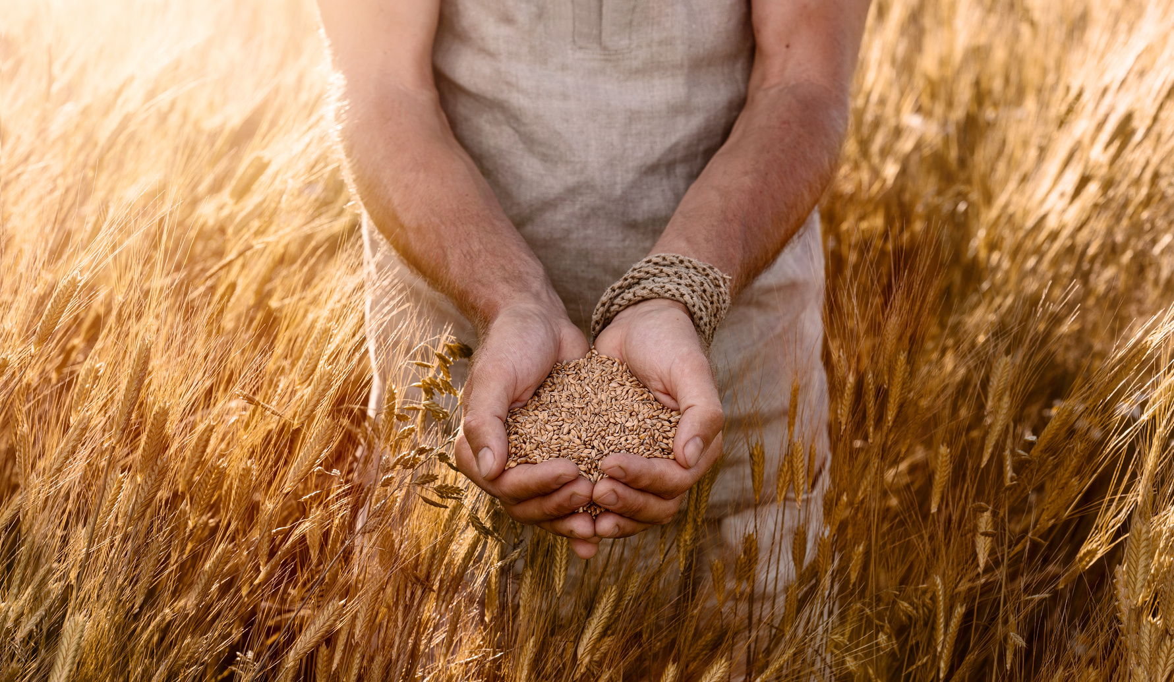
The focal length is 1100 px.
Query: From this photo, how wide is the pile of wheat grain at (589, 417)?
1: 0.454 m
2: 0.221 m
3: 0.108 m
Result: 3
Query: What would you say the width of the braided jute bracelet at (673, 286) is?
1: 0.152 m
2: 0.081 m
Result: 2
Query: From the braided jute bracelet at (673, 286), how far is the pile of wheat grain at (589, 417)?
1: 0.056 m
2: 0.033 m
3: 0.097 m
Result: 3
